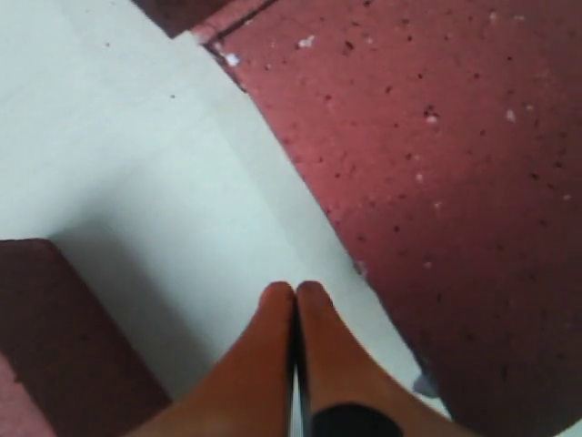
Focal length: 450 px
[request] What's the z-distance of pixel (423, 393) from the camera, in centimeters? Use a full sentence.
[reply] Looking through the camera, pixel (423, 393) is about 14.5 centimeters away.
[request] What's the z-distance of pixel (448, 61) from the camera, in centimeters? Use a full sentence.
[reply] Looking through the camera, pixel (448, 61) is about 9.8 centimeters away.
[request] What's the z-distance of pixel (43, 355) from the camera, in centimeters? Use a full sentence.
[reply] Looking through the camera, pixel (43, 355) is about 12.3 centimeters away.
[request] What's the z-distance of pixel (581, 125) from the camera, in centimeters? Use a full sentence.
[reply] Looking through the camera, pixel (581, 125) is about 9.4 centimeters away.
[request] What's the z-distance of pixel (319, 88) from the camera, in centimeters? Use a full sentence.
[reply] Looking through the camera, pixel (319, 88) is about 10.2 centimeters away.
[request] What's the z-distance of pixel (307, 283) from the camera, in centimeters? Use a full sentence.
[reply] Looking through the camera, pixel (307, 283) is about 11.4 centimeters away.
